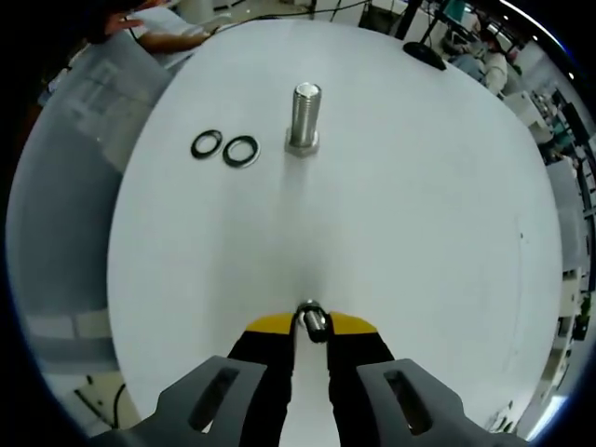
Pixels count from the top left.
the spot at pixel column 438, row 105 camera distance: 21 centimeters
foreground pick, the spot at pixel column 310, row 94 vs the spot at pixel column 328, row 94: The spot at pixel column 310, row 94
d(the spot at pixel column 259, row 68, the spot at pixel column 210, row 84): 7 centimeters
the spot at pixel column 310, row 367/the spot at pixel column 210, row 84 closer to camera: The spot at pixel column 310, row 367
the spot at pixel column 259, row 68 observed depth: 20 centimeters
